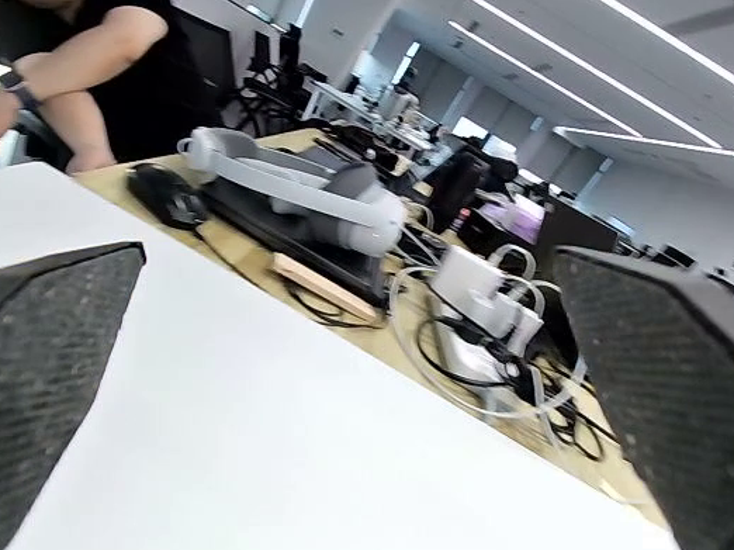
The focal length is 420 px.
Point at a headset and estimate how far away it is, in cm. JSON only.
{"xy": [352, 211], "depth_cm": 53.0}
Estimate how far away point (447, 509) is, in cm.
31.3
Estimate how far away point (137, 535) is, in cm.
20.1
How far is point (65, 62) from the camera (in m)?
0.750
